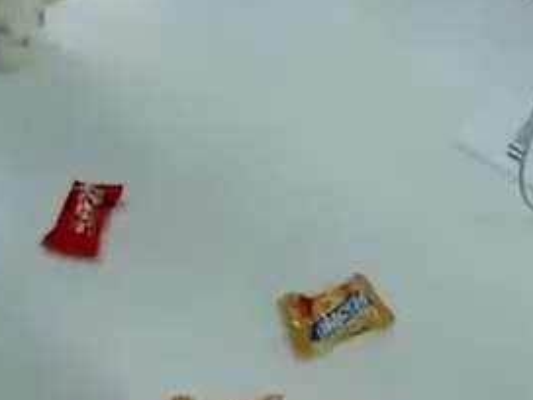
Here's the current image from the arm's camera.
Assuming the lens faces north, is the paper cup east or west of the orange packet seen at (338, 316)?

West.

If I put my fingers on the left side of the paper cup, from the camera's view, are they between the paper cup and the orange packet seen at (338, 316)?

No.

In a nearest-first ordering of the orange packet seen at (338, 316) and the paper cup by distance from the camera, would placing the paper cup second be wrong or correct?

Correct.

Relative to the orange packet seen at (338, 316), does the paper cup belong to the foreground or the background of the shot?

The background.

